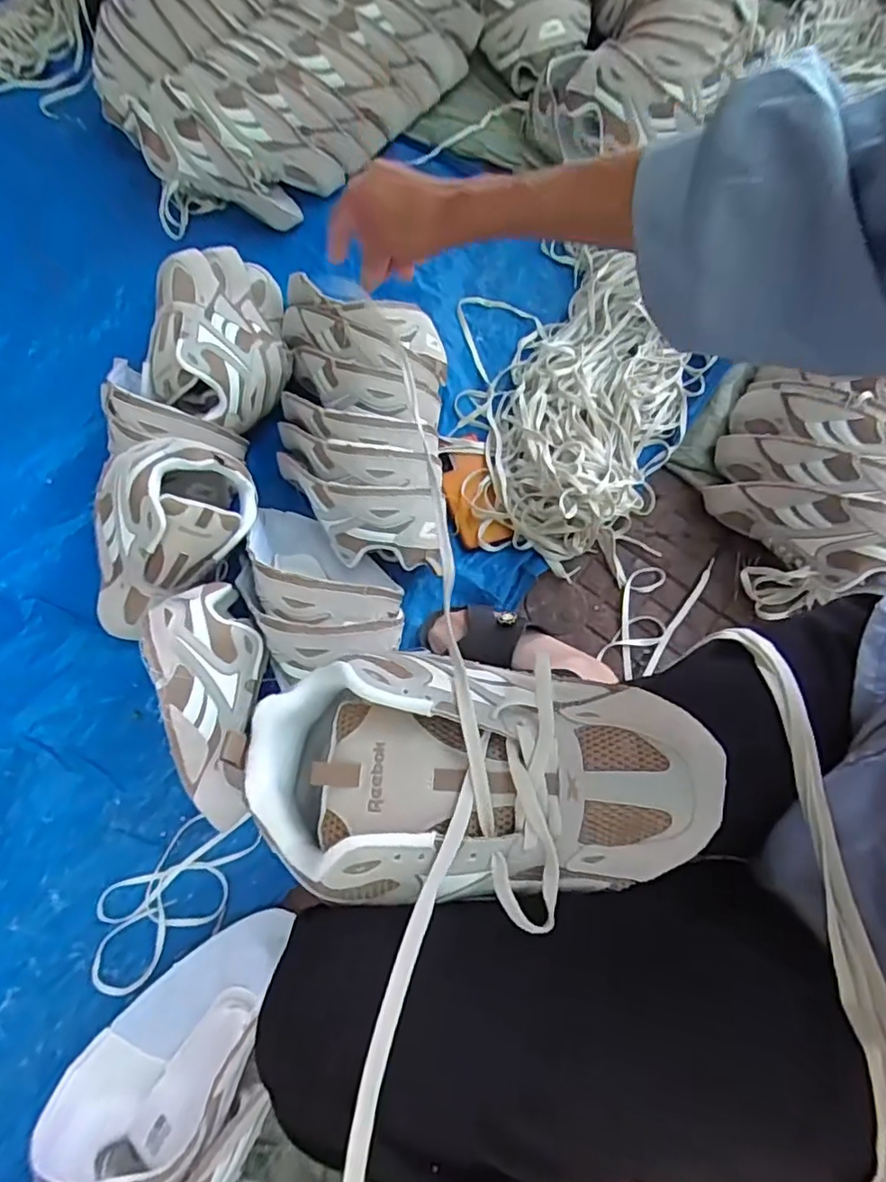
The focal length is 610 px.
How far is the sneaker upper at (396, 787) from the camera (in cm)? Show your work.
Edges: (245, 768), (724, 809)
True span ≈ 25.5 cm
Span in the image = √((724 − 245)² + (809 − 768)²) = 481 px
Distance from the camera = focal length × true span ÷ span in the image = 610 × 25.5 ÷ 481 = 32.3 cm
